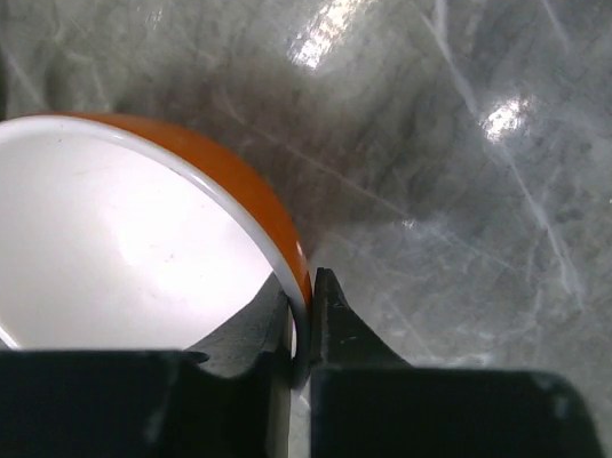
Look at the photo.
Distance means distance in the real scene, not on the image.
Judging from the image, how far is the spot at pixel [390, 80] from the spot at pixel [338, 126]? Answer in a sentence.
The estimated distance from the spot at pixel [338, 126] to the spot at pixel [390, 80] is 0.023m.
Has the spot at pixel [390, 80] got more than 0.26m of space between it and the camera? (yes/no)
No.
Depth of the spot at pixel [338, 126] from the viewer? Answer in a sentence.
The estimated depth of the spot at pixel [338, 126] from the camera is 0.154m.
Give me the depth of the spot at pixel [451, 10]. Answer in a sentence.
Relative to the camera, the spot at pixel [451, 10] sits at a depth of 0.129m.
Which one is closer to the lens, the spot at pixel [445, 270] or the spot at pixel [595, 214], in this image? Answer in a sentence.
From the camera's viewpoint, the closer of the spot at pixel [445, 270] and the spot at pixel [595, 214] is the spot at pixel [595, 214].
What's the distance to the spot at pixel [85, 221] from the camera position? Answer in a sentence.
From the lens, the spot at pixel [85, 221] is about 0.159m away.
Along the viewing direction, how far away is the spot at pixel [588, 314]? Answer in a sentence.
Measured from the camera, the spot at pixel [588, 314] is 0.164m away.
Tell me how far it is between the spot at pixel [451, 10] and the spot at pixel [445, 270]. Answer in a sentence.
The spot at pixel [451, 10] and the spot at pixel [445, 270] are 0.091m apart.
